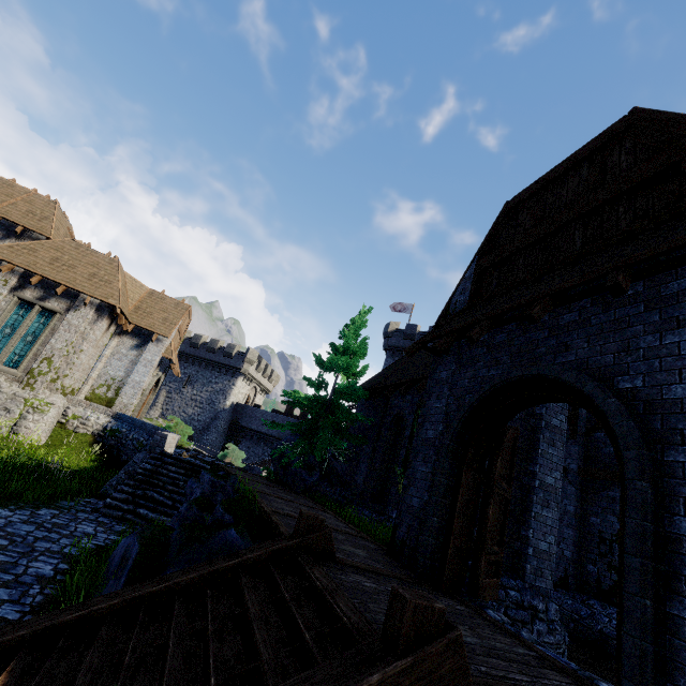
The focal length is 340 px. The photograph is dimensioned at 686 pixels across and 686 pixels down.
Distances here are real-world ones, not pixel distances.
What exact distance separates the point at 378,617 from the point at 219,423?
40.9 meters

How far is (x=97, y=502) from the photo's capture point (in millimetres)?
11438

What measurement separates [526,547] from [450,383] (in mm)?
4141

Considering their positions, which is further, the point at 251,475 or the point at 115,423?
the point at 115,423

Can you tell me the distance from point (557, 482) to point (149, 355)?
74.9 feet

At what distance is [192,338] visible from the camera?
1781 inches

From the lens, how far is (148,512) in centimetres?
1088

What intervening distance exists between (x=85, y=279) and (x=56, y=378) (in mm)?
5755

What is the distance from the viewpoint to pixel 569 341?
5637mm

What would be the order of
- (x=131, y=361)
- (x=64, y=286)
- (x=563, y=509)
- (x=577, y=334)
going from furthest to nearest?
(x=131, y=361) > (x=64, y=286) > (x=563, y=509) > (x=577, y=334)

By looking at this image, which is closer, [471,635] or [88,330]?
[471,635]

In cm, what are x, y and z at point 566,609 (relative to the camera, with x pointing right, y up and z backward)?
(718, -856, -1102)

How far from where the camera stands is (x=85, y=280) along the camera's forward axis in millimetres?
19516

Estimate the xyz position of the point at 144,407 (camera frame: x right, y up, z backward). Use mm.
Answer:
(-14909, -4862, -25719)

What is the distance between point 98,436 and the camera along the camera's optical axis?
60.5ft

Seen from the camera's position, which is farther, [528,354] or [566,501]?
[566,501]

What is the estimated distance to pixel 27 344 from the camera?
18000 millimetres

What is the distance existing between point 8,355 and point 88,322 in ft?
12.4

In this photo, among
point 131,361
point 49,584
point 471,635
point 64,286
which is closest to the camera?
point 471,635

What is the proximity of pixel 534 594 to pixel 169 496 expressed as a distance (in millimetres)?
11072

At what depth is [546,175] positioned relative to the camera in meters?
8.02

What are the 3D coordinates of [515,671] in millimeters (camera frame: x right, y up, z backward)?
(1782, -3403, -3553)

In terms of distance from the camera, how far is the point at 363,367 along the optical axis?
17.3 m
